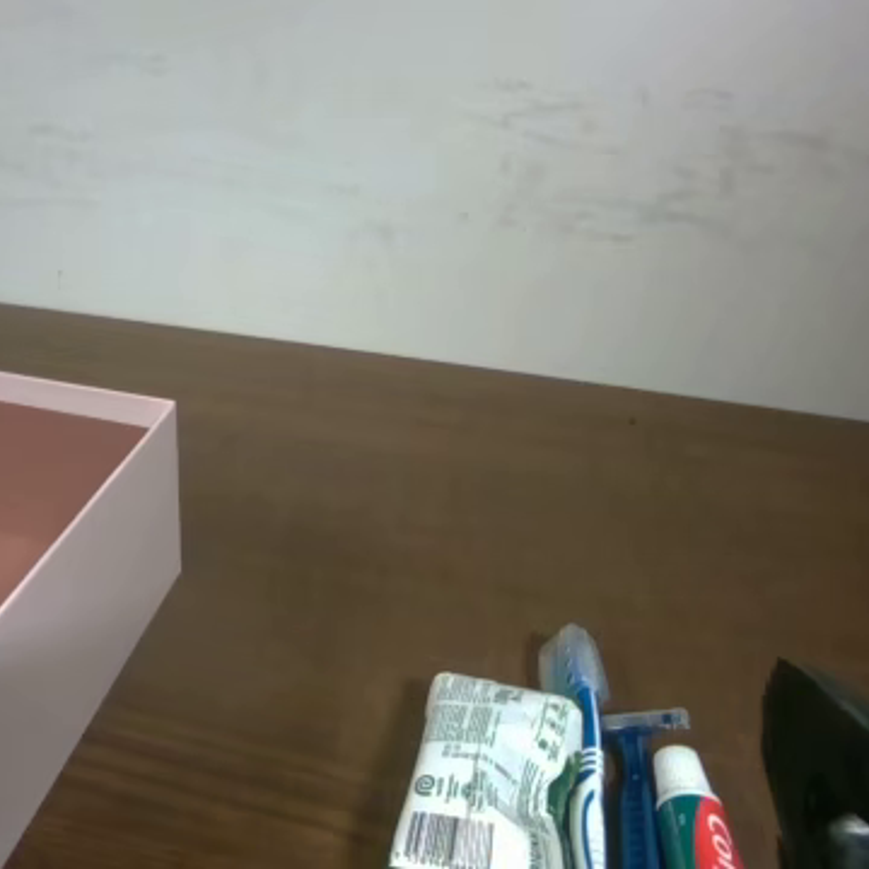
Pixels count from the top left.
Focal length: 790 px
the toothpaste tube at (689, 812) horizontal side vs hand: right
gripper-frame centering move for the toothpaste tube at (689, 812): 5 in right, then 6 in down
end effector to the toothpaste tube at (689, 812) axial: 4 in
